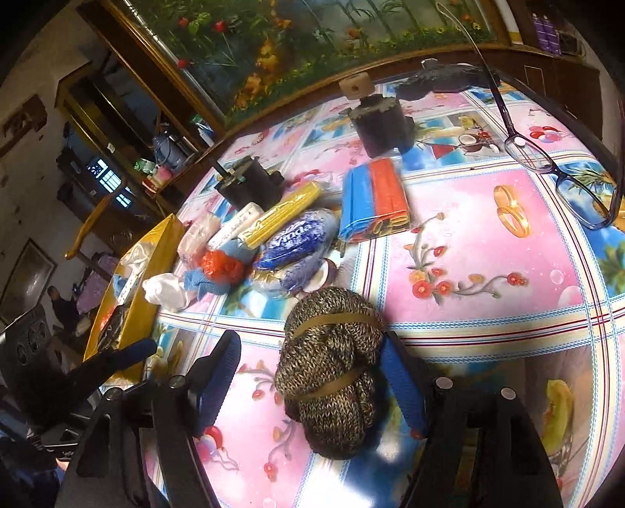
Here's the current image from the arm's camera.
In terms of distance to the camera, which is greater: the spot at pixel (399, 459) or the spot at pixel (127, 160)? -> the spot at pixel (127, 160)
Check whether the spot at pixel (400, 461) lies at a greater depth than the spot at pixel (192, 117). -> no
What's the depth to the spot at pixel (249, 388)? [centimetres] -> 15.2 centimeters
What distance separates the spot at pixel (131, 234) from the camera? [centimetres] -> 87.1 centimeters
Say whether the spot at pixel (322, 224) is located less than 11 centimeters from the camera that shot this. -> no
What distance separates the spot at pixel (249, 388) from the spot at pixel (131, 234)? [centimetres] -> 108.2 centimeters
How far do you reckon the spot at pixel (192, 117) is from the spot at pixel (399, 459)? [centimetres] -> 198.9 centimeters
